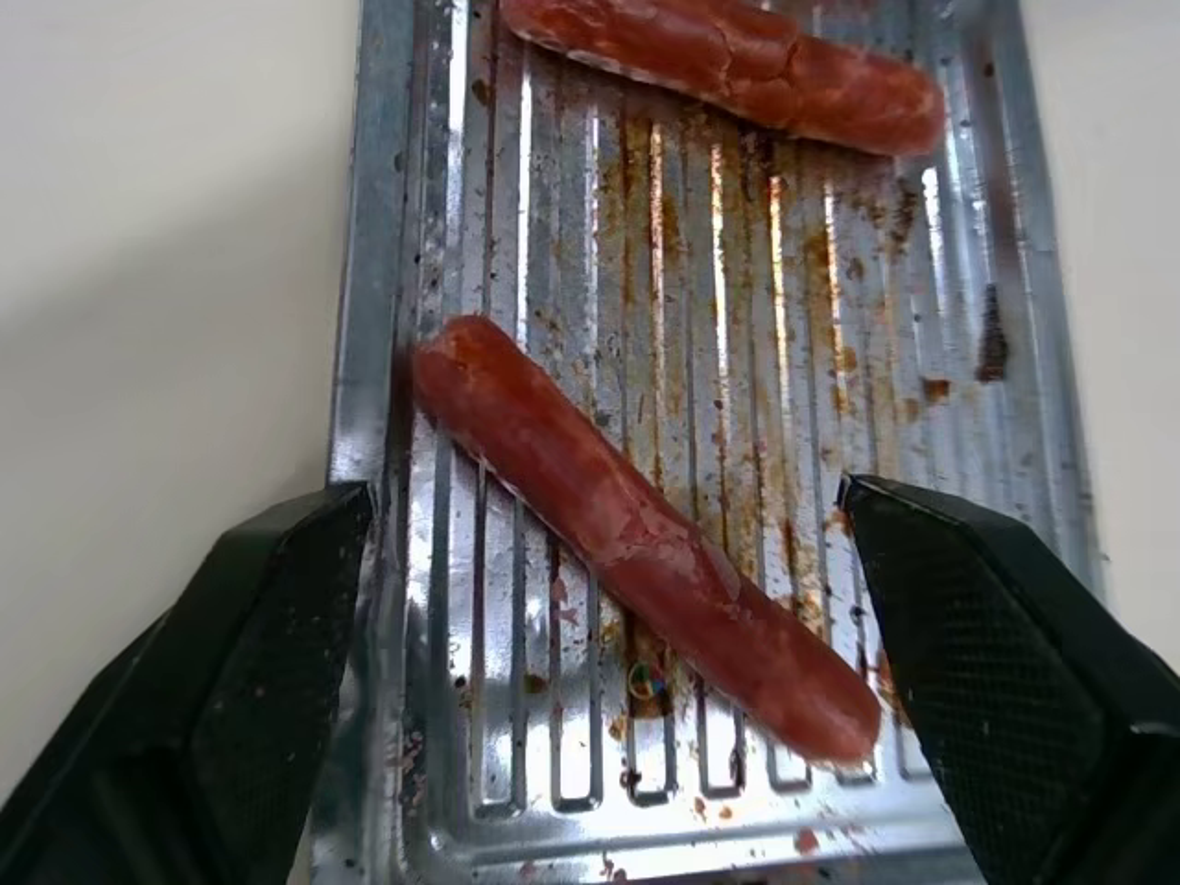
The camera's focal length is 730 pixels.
Query: Give me a length estimate for the sausage. Measure in millimeters.
Result: 101 millimetres.
Query: How wide do my fingers need to spread to hold the sausage? Measure in millimeters.
Result: 17 millimetres.
Query: What's the distance from my viewpoint to the sausage? Measure in millimeters.
Result: 117 millimetres.
